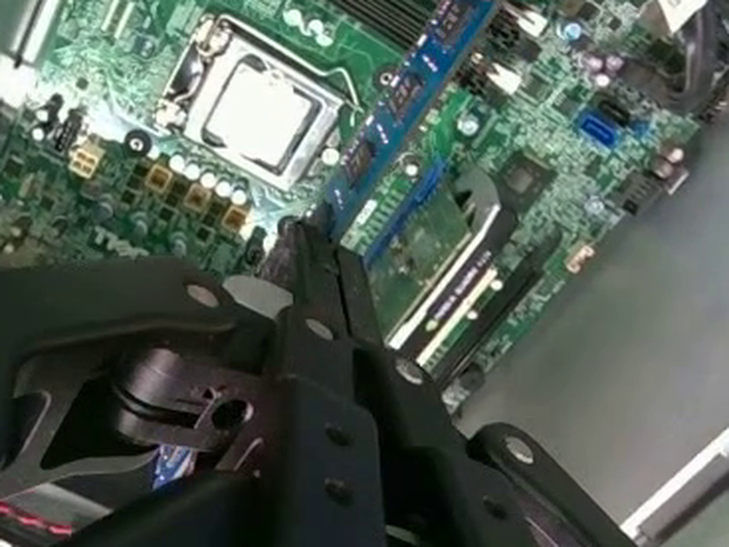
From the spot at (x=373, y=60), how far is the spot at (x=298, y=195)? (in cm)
6.3 cm.

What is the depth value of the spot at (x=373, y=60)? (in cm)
31.9 cm.

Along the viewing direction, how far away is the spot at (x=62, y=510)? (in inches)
8.9 in.

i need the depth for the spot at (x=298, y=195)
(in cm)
34.0 cm.

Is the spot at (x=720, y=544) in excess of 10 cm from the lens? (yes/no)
Yes.

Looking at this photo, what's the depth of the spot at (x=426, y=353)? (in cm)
36.2 cm.

